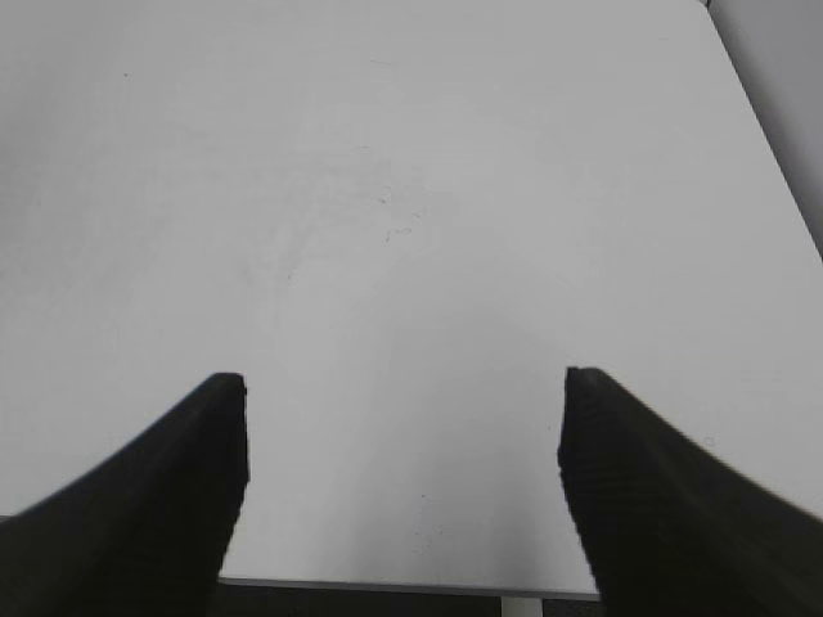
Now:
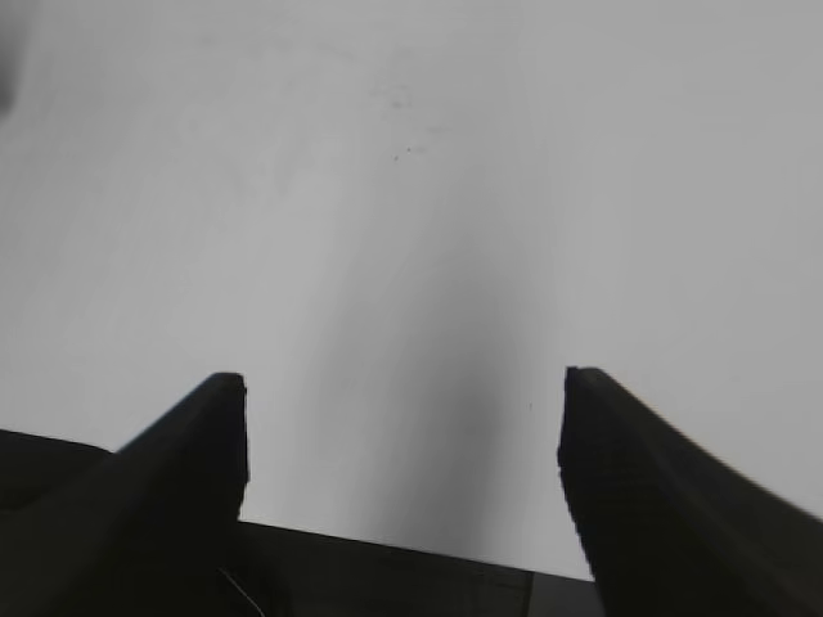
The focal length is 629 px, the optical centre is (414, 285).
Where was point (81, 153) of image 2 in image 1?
[110, 267]
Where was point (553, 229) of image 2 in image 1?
[537, 276]
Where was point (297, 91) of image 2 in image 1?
[296, 200]
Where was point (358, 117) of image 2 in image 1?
[349, 212]
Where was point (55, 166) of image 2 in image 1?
[87, 279]
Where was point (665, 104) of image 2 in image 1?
[613, 172]
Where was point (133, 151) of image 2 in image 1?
[155, 259]
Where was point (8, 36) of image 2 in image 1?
[48, 189]
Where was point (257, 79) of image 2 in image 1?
[261, 195]
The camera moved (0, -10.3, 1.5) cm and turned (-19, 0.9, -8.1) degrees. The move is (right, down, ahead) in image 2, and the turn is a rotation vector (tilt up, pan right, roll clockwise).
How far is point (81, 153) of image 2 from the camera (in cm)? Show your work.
In image 1: (110, 267)
Lens distortion: small
Without the rotation = (110, 267) rotated by (19, -0.9, 8.1) degrees = (94, -1)
Shift in y = -1 − 153 = -154 px
Pixels from centre = -1 − 285 = -286 px
Depth = (focal length × move down − pixels from centre × move ahead) / shift = (629 × (-10.3) − (-286) × 1.5) / (-154) = (-6478.7 − (-429)) / (-154) = -6049.7 / (-154) = 39.3 cm
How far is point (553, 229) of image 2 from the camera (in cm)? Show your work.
In image 1: (537, 276)
Lens distortion: small
Without the rotation = (537, 276) rotated by (19, -0.9, 8.1) degrees = (549, 78)
Shift in y = 78 − 229 = -151 px
Pixels from centre = 78 − 285 = -207 px
Depth = (focal length × move down − pixels from centre × move ahead) / shift = (629 × (-10.3) − (-207) × 1.5) / (-151) = (-6478.7 − (-310.5)) / (-151) = -6168.2 / (-151) = 40.8 cm
